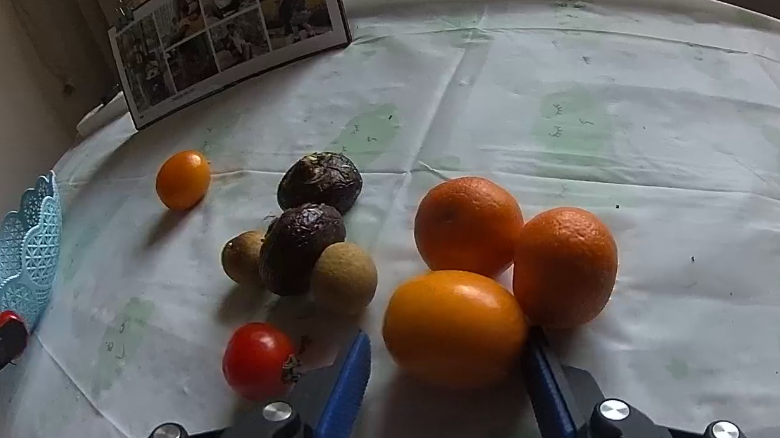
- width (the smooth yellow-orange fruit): 1.6 inches
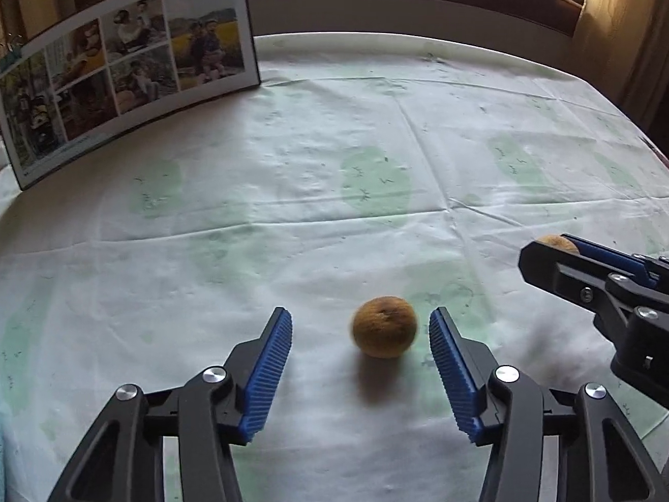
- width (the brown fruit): 1.1 inches
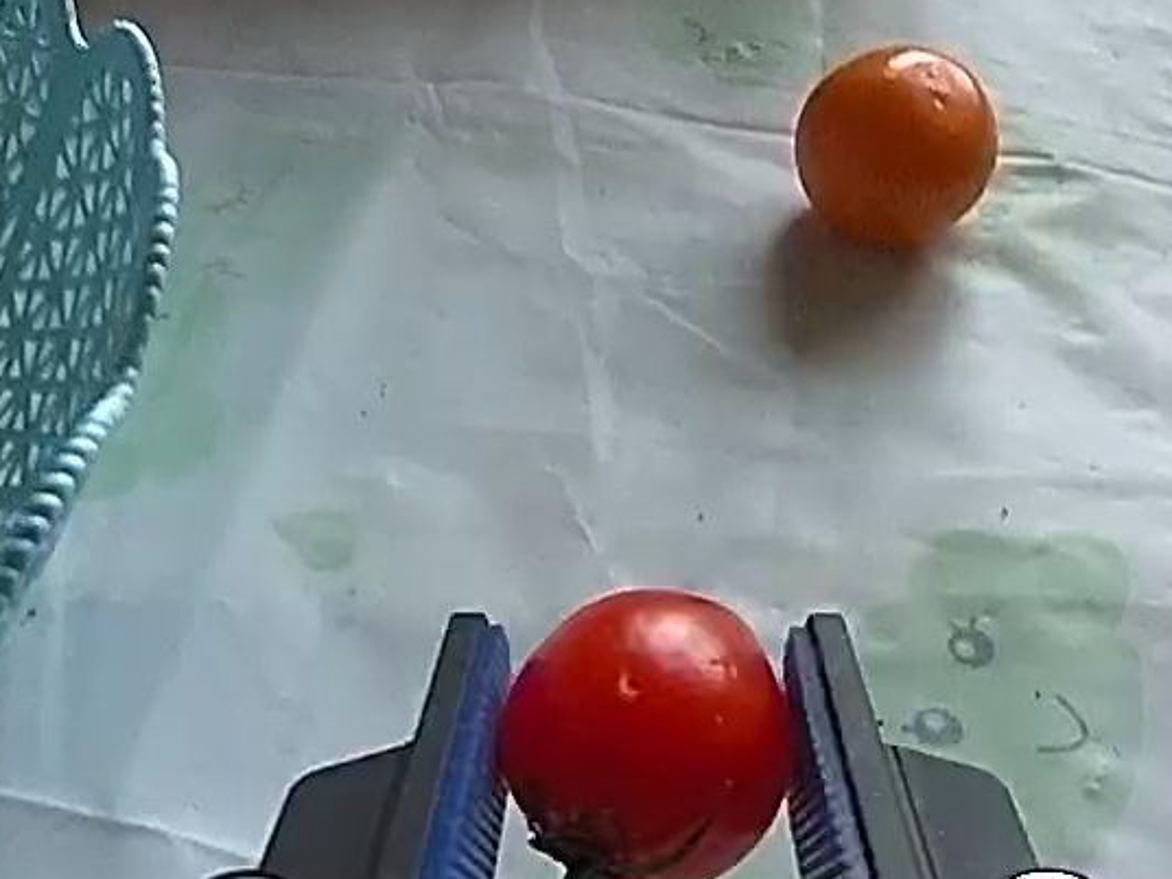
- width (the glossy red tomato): 1.0 inches
